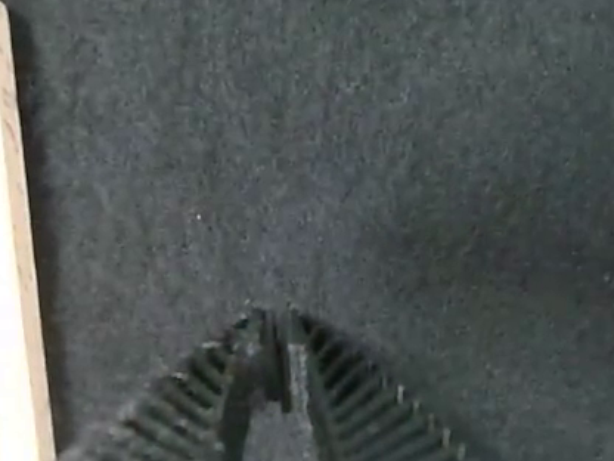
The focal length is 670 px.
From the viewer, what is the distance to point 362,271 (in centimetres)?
15.4

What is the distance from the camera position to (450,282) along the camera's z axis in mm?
154

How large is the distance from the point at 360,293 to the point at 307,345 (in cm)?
3.7

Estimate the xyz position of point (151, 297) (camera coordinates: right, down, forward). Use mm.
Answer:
(-36, 16, 158)

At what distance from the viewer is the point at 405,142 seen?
150mm

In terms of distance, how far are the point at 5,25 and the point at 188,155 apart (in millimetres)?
49

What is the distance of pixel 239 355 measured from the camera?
11.5cm

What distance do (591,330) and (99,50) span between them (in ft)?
0.42

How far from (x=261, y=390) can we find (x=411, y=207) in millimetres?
56

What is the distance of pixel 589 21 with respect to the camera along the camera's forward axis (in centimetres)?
14.4

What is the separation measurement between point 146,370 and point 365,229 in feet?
0.20

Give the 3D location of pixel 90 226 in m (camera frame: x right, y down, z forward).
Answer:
(-0.050, -0.001, 0.156)

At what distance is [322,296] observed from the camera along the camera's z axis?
156mm

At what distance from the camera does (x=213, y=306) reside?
15.7 centimetres

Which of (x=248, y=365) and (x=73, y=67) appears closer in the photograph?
(x=248, y=365)

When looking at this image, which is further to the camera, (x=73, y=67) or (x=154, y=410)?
(x=73, y=67)

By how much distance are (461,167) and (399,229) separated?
0.064ft

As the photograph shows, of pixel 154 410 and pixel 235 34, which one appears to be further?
pixel 235 34

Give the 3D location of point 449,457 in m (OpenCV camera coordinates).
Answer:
(0.020, 0.031, 0.092)

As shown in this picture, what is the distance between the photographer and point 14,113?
15.3cm

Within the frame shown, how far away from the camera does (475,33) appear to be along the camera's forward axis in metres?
0.14
